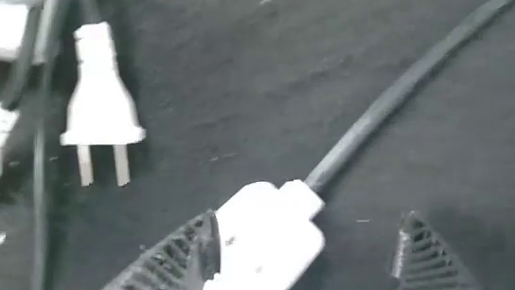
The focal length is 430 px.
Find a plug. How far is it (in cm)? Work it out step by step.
Location: (102, 114)
Edges: (67, 117), (129, 96)
Size in the image = √((129 - 67)² + (117 - 96)²) = 65 px
Real size ≈ 2.1 cm
Distance from the camera = focal length × real size / size in the image = 430 × 2.1 / 65 = 13.9 cm
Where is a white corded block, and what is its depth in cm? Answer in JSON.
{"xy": [273, 240], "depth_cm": 13.0}
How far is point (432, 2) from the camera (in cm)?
14.4
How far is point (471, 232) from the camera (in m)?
0.136
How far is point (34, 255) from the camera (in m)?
0.153
